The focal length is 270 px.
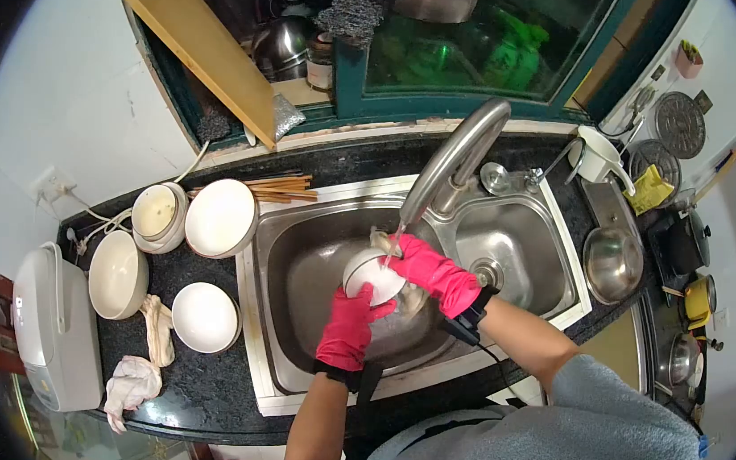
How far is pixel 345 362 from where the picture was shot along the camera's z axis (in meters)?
0.353

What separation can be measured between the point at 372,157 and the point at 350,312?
12.78 inches

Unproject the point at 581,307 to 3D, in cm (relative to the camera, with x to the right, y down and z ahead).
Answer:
(51.8, 19.2, 49.7)

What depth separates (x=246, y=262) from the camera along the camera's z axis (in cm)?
48.7

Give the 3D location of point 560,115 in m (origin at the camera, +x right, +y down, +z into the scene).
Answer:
(0.574, -0.349, 0.621)

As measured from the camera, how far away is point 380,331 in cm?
62.3

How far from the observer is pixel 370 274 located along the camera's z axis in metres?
0.509

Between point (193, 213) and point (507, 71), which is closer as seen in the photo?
point (193, 213)

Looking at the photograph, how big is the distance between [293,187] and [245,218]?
0.457 feet

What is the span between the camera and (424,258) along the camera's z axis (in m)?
0.415

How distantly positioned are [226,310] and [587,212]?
88.7cm

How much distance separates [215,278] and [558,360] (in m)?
0.591

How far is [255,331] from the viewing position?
43.7cm

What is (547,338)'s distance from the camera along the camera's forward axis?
0.929ft

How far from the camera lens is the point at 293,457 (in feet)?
0.803

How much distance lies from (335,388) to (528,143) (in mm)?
717

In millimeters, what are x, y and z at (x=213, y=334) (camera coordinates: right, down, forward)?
(-235, 156, 344)

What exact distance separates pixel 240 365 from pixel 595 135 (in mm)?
1054

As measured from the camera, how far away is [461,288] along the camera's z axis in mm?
362
